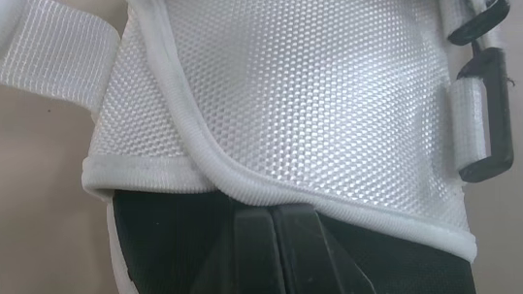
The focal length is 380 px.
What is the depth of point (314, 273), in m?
0.062
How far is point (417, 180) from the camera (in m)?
0.104
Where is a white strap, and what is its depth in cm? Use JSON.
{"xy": [59, 55], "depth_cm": 11.0}
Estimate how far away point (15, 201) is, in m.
0.109
